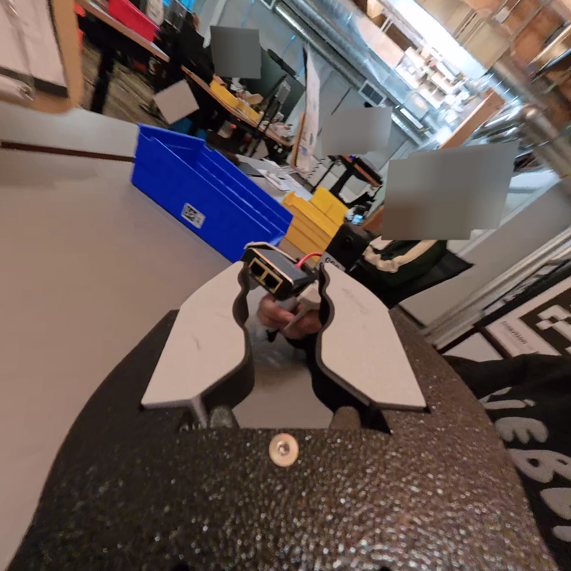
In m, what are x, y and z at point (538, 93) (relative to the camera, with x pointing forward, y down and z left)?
(2.566, -2.053, -2.710)

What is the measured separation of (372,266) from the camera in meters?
1.144

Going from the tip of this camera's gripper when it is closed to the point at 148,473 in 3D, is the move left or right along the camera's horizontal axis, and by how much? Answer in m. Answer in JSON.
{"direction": "left", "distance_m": 0.026}

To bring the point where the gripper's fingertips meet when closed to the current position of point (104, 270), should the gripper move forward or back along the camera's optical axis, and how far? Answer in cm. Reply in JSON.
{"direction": "forward", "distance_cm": 14.5}

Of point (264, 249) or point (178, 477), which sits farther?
point (264, 249)

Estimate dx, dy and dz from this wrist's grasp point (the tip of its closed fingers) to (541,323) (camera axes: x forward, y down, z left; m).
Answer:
(0.441, 0.104, -0.625)

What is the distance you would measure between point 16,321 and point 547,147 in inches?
163.56

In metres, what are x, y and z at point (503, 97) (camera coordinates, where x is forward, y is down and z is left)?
(2.744, -2.148, -2.492)

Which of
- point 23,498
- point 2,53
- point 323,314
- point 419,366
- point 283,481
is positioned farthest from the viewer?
point 2,53

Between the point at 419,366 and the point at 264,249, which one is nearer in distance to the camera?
the point at 419,366

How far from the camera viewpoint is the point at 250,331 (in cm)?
37.0

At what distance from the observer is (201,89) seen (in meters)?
2.910

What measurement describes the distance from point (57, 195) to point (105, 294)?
0.177 m

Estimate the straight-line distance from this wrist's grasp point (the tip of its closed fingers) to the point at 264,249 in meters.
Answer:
0.090

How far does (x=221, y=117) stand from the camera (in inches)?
125.65

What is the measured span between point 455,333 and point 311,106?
11.581ft

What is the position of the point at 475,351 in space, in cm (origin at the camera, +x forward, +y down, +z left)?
(130.5, 35.9, -103.3)

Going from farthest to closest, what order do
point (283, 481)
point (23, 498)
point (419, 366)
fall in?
point (23, 498) > point (419, 366) > point (283, 481)

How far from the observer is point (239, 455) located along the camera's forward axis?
0.158 ft

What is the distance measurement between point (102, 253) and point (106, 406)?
0.313 metres

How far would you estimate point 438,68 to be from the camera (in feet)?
12.912

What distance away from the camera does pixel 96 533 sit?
3.9 centimetres

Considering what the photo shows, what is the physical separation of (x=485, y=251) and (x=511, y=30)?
2.537 m

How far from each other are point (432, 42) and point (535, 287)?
364.8 centimetres

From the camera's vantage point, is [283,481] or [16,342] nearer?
[283,481]

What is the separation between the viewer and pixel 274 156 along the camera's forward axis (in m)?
4.646

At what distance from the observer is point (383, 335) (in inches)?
3.19
